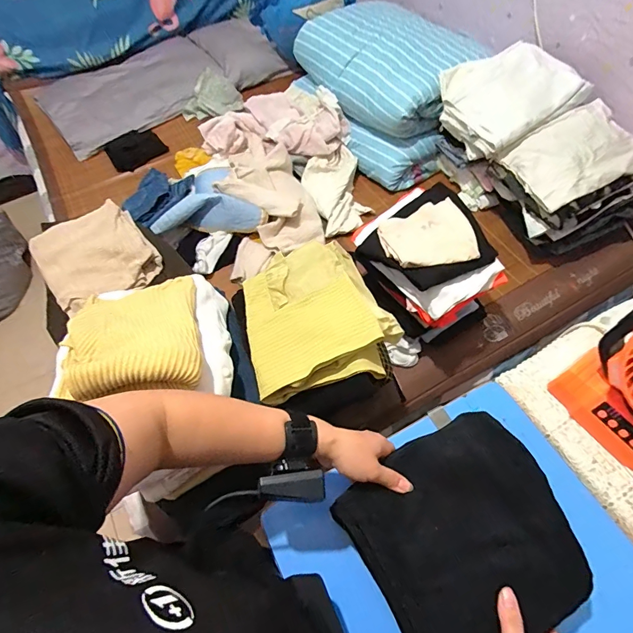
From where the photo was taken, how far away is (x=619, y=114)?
107.0cm

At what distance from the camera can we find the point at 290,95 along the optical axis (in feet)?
4.81

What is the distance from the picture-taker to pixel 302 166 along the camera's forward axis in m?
1.38

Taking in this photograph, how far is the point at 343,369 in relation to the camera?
598 millimetres

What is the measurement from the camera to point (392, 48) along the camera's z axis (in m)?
1.26

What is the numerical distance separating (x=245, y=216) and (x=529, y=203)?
774 millimetres

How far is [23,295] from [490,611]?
6.468ft

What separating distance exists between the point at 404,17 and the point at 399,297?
3.273 feet

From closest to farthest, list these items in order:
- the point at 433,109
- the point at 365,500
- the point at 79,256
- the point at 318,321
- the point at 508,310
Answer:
the point at 365,500 < the point at 318,321 < the point at 79,256 < the point at 508,310 < the point at 433,109

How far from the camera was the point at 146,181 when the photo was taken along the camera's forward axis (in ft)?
4.43

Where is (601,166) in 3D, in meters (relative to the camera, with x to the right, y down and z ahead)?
(0.704, -0.369, 0.977)

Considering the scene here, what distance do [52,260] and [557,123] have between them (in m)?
1.28

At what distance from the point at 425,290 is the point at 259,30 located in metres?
1.53

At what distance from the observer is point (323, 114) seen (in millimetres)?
1352

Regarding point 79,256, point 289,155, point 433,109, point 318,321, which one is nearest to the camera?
point 318,321

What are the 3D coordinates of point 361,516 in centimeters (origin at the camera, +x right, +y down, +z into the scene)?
(5.1, 22.6, 44.1)

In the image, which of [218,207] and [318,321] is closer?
[318,321]

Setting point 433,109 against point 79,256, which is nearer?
point 79,256

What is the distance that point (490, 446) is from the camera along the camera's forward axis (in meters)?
0.47

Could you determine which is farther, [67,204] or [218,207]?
[67,204]

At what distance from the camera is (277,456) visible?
0.41 m

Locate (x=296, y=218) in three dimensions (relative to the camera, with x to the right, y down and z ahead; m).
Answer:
(-0.059, -0.296, 1.188)

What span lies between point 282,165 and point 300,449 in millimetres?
1078
